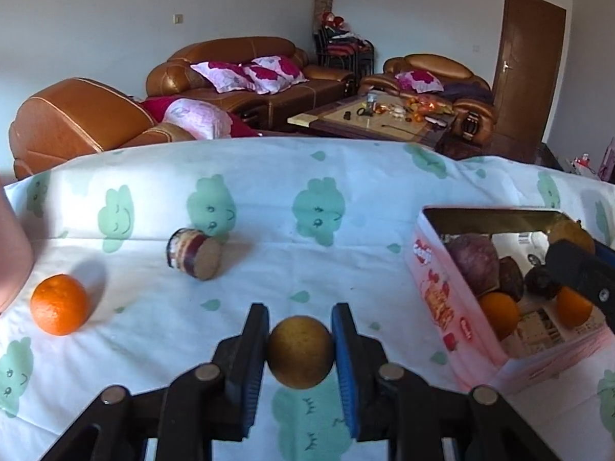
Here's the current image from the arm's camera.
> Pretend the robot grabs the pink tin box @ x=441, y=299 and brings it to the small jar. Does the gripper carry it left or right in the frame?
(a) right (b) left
b
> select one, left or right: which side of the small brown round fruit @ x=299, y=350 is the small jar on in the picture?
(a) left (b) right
a
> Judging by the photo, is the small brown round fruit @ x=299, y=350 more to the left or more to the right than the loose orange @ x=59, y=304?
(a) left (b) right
b
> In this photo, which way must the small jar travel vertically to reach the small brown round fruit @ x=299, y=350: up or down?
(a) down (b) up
a
